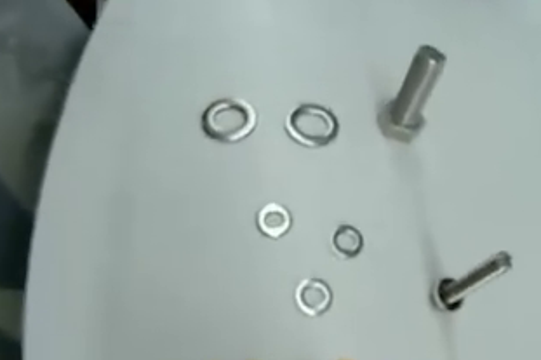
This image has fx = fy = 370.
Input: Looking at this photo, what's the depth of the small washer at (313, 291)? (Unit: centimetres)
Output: ~18.4 centimetres
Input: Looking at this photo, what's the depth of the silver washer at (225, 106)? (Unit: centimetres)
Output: ~24.0 centimetres
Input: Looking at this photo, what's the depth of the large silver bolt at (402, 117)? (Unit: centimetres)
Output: ~22.7 centimetres
